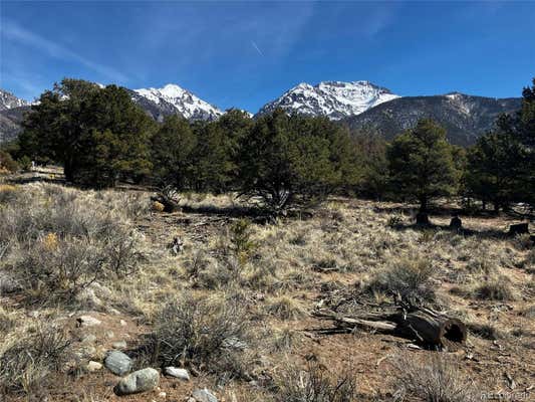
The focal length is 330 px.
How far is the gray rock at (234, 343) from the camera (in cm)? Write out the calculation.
Edge pixels: (222, 342), (246, 344)
Physical size ≈ 26.5 cm
Size in the image = √((246 - 222)² + (344 - 342)²) = 24 px
Depth = focal length · physical size / size in the image = 330 · 26.5 / 24 = 364.4 cm
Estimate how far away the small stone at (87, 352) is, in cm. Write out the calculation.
Edge pixels: (81, 351), (96, 351)
Physical size ≈ 14.8 cm
Size in the image = 96 - 81 = 15 px
Depth = focal length · physical size / size in the image = 330 · 14.8 / 15 = 325.6 cm
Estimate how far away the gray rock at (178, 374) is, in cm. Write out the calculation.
Edge pixels: (163, 370), (189, 375)
Physical size ≈ 25.0 cm
Size in the image = √((189 - 163)² + (375 - 370)²) = 26 px
Depth = focal length · physical size / size in the image = 330 · 25.0 / 26 = 317.3 cm
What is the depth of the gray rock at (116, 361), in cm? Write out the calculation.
Edge pixels: (106, 355), (131, 370)
Physical size ≈ 28.1 cm
Size in the image = √((131 - 106)² + (370 - 355)²) = 29 px
Depth = focal length · physical size / size in the image = 330 · 28.1 / 29 = 319.8 cm
